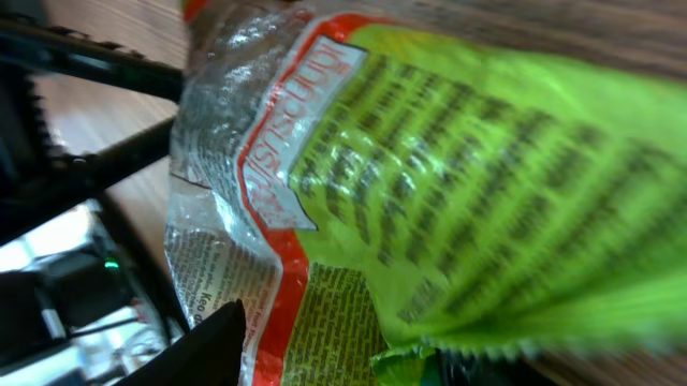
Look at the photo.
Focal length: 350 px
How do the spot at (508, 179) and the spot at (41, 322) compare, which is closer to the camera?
the spot at (508, 179)

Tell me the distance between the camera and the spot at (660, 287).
approximately 56 mm

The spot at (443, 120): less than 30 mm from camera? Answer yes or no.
no

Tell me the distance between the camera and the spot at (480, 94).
approximately 65 mm

